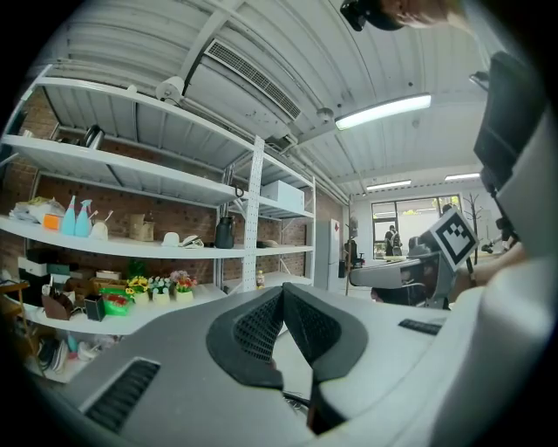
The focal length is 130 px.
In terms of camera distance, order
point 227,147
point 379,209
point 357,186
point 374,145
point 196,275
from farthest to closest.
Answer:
1. point 379,209
2. point 357,186
3. point 374,145
4. point 196,275
5. point 227,147

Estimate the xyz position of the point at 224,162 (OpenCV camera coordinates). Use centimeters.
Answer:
(-59.7, -63.5, 126.0)

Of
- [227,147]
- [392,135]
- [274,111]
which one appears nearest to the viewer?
[227,147]

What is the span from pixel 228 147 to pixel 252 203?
563 millimetres

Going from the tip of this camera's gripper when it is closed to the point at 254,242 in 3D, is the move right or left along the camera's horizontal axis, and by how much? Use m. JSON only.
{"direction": "left", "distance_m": 0.214}

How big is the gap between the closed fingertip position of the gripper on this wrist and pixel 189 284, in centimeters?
102.8

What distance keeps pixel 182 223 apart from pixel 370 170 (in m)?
4.081

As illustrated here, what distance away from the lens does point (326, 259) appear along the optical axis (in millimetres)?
2358

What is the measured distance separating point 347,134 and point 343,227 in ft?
12.826

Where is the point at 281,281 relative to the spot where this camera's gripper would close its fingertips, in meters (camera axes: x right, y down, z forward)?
(-0.009, 0.662, 1.430)

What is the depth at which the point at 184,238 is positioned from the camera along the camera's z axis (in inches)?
44.95

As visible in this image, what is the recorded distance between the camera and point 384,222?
4554 mm

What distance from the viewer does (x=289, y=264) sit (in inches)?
93.96

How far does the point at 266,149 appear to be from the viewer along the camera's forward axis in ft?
6.359

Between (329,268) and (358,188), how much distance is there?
3394mm

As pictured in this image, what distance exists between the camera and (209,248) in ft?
2.622

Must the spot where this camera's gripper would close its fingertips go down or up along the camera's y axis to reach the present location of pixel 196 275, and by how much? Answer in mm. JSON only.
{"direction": "down", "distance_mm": 497}

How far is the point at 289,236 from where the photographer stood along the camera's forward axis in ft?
7.898

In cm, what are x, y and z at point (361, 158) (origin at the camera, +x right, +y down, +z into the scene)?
(183.7, -148.5, 259.1)

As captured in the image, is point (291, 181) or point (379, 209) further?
point (379, 209)

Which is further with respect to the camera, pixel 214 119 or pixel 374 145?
pixel 374 145

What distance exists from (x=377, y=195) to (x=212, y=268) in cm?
589.3

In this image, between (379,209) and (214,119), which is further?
(379,209)

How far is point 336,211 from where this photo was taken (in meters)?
4.622

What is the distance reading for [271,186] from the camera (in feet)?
4.559

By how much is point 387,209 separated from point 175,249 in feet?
20.520

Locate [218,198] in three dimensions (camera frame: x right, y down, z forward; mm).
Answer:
(-527, -206, 1040)
